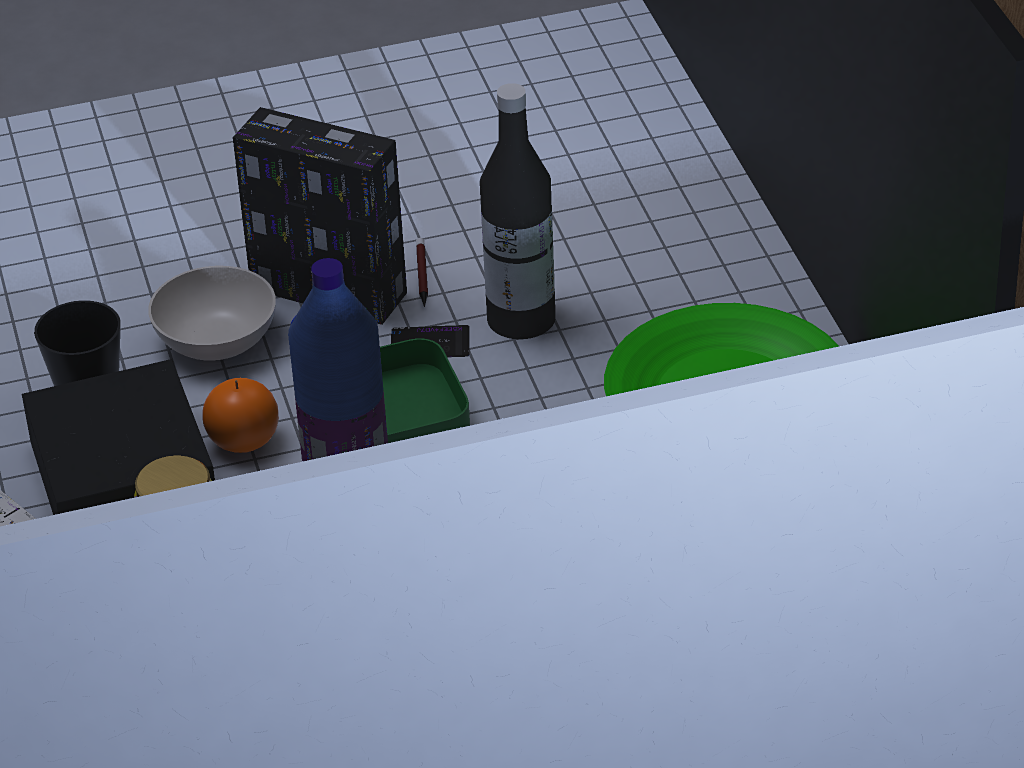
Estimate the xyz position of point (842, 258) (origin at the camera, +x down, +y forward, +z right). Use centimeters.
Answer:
(-13.4, 315.3, 35.4)

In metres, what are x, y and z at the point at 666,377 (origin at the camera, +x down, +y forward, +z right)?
(-0.007, 3.156, 0.166)

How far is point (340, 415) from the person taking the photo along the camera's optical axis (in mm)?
2885

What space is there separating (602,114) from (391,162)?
45.9cm

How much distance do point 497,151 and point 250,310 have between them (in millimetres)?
356

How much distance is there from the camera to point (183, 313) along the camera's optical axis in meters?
3.256

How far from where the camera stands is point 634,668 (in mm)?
2380

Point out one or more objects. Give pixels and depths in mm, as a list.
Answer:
- box (109,433): 3019 mm

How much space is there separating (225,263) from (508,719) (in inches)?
43.31

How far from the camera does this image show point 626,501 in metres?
2.261

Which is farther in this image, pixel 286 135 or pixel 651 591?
pixel 286 135

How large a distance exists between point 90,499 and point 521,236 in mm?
542

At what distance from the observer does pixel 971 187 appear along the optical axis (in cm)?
273.1

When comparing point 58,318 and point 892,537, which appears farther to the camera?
point 58,318

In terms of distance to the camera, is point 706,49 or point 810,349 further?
point 706,49

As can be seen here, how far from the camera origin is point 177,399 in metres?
3.056

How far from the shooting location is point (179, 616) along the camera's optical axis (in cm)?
220.5

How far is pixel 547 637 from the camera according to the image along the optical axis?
2.330 metres
